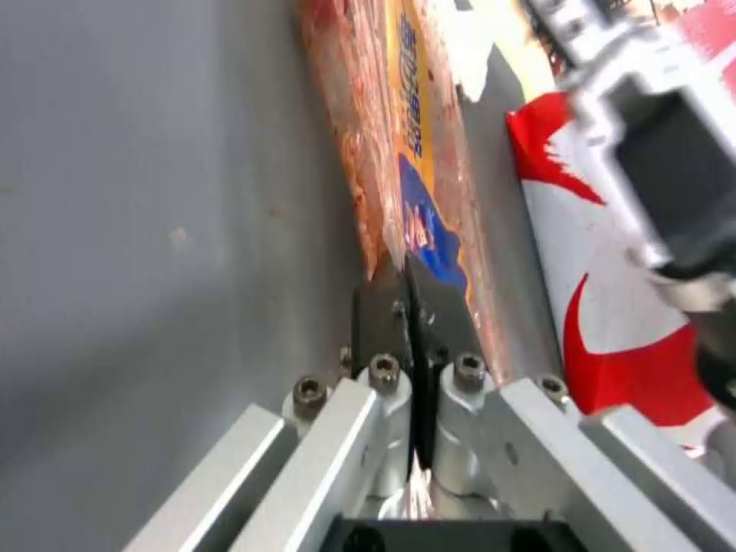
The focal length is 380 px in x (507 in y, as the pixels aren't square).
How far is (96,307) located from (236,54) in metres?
0.09

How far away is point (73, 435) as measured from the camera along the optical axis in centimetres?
8.2

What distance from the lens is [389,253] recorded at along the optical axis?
0.427 ft

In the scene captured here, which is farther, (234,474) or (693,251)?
(693,251)

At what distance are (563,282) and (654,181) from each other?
0.23 meters

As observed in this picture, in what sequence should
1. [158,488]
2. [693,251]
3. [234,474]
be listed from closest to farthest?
[234,474] → [158,488] → [693,251]

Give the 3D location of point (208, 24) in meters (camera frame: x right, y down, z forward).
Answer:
(-0.059, -0.070, 0.136)

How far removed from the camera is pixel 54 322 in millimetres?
84

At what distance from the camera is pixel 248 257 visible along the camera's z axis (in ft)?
0.41

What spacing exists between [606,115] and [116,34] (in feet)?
0.51

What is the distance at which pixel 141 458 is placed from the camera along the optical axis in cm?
9.0

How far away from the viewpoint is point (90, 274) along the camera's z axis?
0.09 metres

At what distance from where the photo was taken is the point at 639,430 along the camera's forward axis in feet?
0.25

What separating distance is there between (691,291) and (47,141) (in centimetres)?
19.8

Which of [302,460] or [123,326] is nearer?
[302,460]

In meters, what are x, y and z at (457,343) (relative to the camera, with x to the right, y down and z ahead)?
(0.025, 0.014, 0.103)

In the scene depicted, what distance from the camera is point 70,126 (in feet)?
0.31

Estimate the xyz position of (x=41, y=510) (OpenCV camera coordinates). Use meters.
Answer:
(-0.067, 0.036, 0.076)

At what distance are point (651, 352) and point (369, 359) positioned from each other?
0.29 meters

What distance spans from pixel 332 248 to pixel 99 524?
0.10 m

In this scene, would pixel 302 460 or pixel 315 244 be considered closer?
pixel 302 460

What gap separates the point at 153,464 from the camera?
0.09 meters

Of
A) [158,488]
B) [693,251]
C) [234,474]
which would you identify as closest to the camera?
[234,474]
